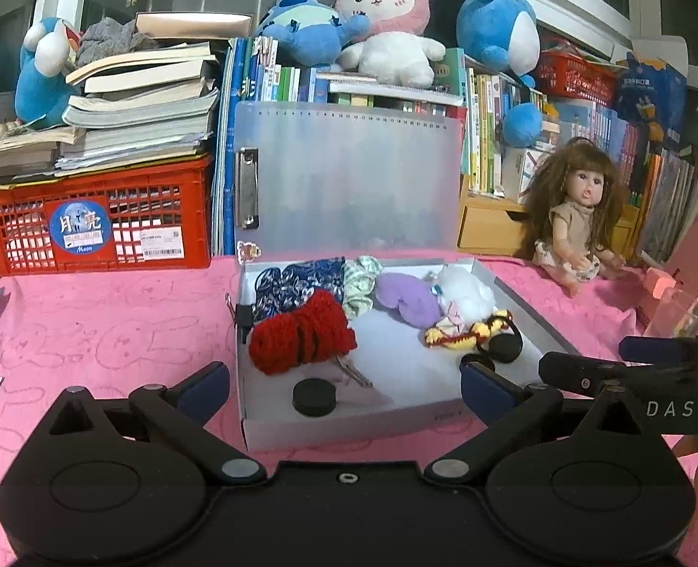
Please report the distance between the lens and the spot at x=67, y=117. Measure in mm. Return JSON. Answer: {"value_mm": 299}
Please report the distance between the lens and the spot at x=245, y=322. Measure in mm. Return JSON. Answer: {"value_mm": 293}
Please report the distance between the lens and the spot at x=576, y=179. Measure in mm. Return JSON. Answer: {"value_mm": 471}
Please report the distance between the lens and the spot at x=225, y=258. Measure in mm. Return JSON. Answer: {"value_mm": 471}
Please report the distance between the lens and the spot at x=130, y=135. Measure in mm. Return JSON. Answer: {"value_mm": 341}
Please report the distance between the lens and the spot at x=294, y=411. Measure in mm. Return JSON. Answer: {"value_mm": 251}
